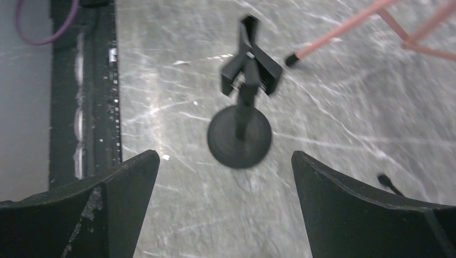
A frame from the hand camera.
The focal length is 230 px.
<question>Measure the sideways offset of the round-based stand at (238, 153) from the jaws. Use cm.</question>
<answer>1.5 cm to the right</answer>
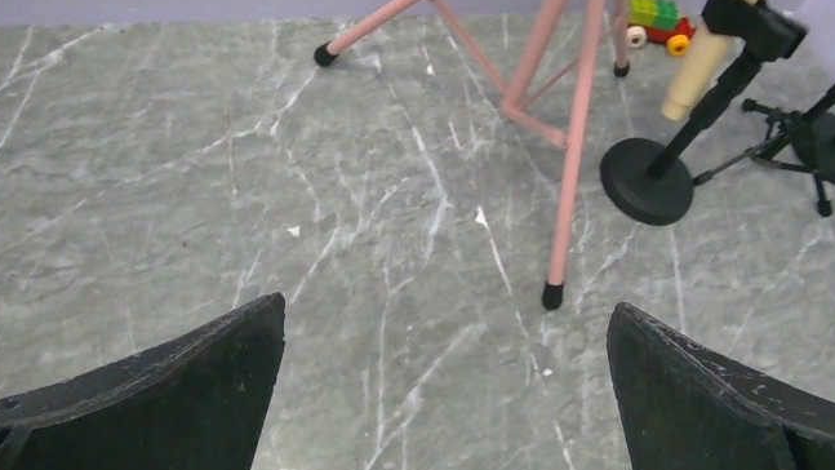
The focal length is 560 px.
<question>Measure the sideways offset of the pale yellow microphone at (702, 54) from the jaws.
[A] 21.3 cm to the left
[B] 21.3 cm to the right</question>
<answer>B</answer>
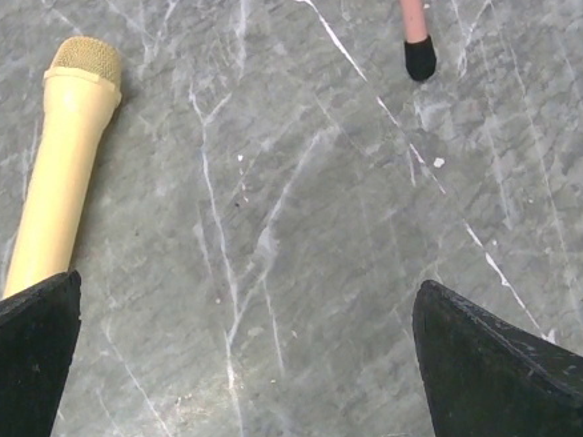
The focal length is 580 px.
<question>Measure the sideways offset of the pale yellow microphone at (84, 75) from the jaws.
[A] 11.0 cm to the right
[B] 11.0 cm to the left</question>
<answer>B</answer>
